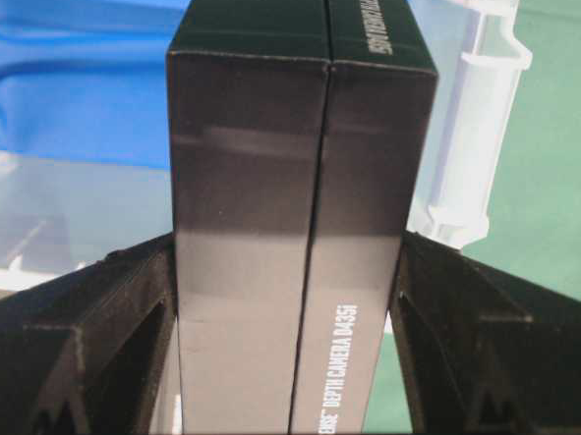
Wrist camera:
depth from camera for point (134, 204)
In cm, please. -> About 41.0 cm
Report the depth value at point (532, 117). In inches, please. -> About 16.7 in
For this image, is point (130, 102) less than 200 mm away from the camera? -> No
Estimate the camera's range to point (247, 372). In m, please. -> About 0.157 m
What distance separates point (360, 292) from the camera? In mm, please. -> About 146 mm
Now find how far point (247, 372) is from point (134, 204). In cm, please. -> About 27.2 cm
